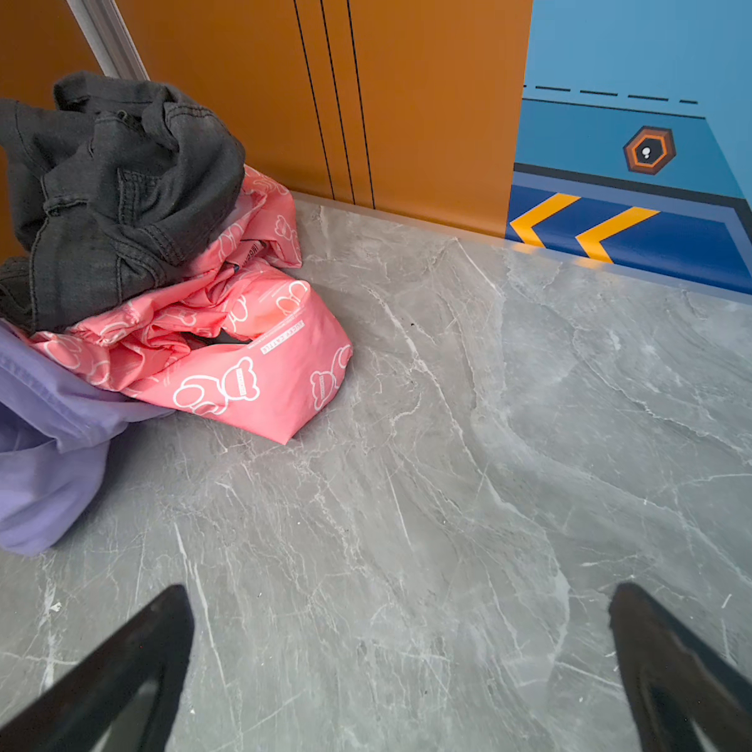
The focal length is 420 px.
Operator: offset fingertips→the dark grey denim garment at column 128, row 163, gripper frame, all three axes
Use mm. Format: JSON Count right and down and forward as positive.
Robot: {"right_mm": -216, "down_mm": -70, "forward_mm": 312}
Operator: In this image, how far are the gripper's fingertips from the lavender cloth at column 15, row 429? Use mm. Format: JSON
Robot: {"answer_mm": 354}
